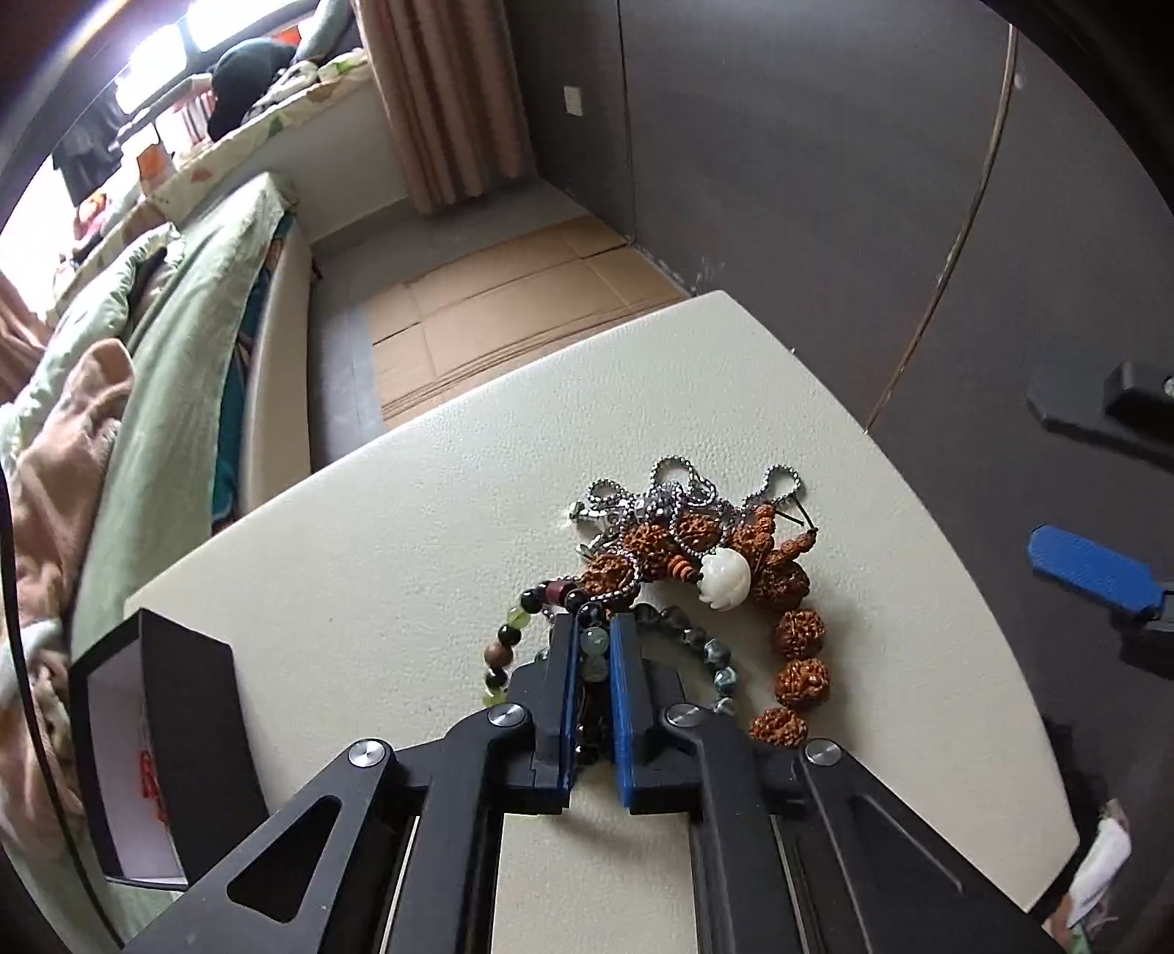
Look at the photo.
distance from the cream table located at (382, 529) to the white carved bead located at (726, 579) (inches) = 6
